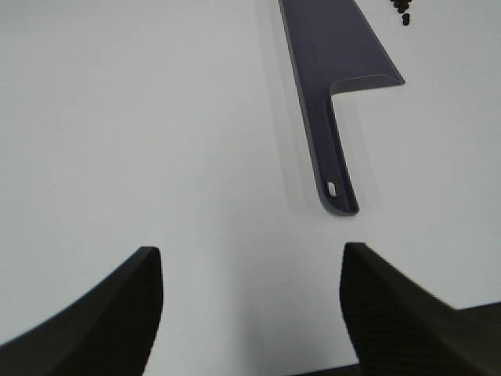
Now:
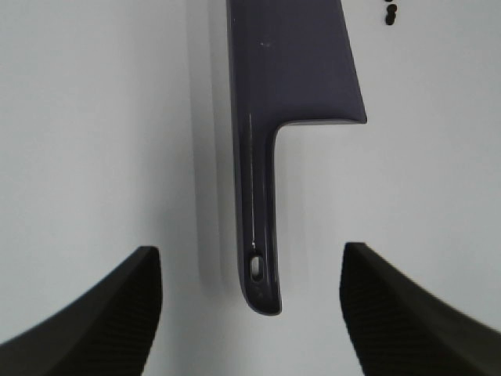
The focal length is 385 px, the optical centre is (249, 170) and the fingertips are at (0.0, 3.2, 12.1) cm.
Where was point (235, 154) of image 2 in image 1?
[302, 110]
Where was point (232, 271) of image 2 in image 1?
[313, 196]
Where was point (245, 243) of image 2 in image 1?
[321, 173]
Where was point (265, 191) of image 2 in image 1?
[331, 135]
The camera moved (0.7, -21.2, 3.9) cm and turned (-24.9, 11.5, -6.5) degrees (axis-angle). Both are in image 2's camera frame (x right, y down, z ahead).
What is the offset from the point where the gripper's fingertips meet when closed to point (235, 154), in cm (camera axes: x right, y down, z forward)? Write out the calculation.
Match in image 1: (302, 110)
Lens distortion: small
With the camera's turn undone = (302, 110) rotated by (24.9, -11.5, 6.5) degrees = (244, -82)
Disparity in y = -82 - 154 = -236 px
Pixels from centre = -82 - 170 = -252 px
Depth = (focal length × move down - pixels from centre × move ahead) / disparity = (385 × (-21.2) - (-252) × 3.9) / (-236) = (-8162 - (-982.8)) / (-236) = -7179.2 / (-236) = 30.4 cm
Right of the camera = (x - centre x) × depth / focal length = (235 - 249) × 30.4 / 385 = -1.1 cm
Down from the camera = (y - centre y) × depth / focal length = (154 - 170) × 30.4 / 385 = -1.3 cm
Offset = (right, down, depth) - fingertips = (-1.1, -1.3, 30.4) - (0.0, 3.2, 12.1) = (-1.1, -4.5, 18.3) cm
If I closed now, would that point be between the fingertips? no
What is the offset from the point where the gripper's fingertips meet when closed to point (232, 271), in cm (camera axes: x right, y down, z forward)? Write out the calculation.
Match in image 1: (313, 196)
Lens distortion: small
With the camera's turn undone = (313, 196) rotated by (24.9, -11.5, 6.5) degrees = (242, 26)
Disparity in y = 26 - 271 = -245 px
Pixels from centre = 26 - 170 = -144 px
Depth = (focal length × move down - pixels from centre × move ahead) / disparity = (385 × (-21.2) - (-144) × 3.9) / (-245) = (-8162 - (-561.6)) / (-245) = -7600.4 / (-245) = 31.0 cm
Right of the camera = (x - centre x) × depth / focal length = (232 - 249) × 31.0 / 385 = -1.4 cm
Down from the camera = (y - centre y) × depth / focal length = (271 - 170) × 31.0 / 385 = 8.1 cm
Offset = (right, down, depth) - fingertips = (-1.4, 8.1, 31.0) - (0.0, 3.2, 12.1) = (-1.4, 4.9, 18.9) cm
If I closed now, would that point be between the fingertips? no
